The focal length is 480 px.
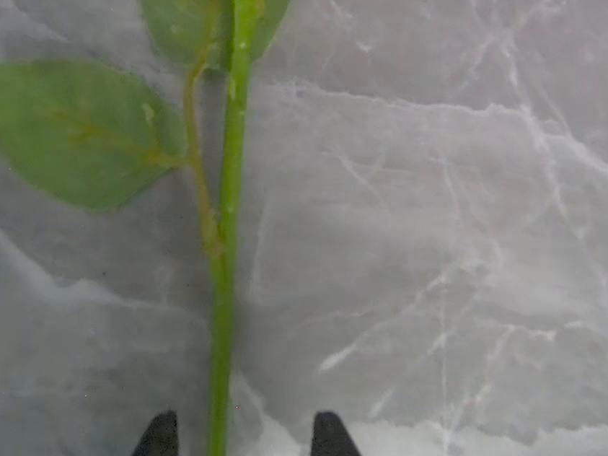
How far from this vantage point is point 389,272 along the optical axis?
0.432 feet

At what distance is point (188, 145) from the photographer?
119 millimetres

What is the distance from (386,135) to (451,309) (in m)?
0.05

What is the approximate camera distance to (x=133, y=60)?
11.6 centimetres

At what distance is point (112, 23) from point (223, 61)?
30 millimetres

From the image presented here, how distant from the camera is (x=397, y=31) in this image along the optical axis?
5.20 inches

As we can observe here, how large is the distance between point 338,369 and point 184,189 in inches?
2.28

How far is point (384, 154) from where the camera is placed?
13.1 cm

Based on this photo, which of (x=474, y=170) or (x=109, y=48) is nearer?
(x=109, y=48)

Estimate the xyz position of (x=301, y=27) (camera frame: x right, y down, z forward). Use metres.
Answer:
(-0.001, -0.051, 0.126)

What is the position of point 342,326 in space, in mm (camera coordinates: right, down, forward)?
(9, 23, 129)

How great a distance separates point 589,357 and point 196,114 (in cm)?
12.2

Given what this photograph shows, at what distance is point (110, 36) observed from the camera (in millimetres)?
115

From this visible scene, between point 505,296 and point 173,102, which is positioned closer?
point 173,102

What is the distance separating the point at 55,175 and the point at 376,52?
89 millimetres

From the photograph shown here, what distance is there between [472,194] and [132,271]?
9.2 centimetres

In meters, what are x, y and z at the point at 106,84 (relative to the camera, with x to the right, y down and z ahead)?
(-0.050, -0.034, 0.113)

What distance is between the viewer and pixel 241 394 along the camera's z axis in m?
0.12

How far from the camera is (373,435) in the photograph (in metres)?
0.13

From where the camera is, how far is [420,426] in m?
0.13
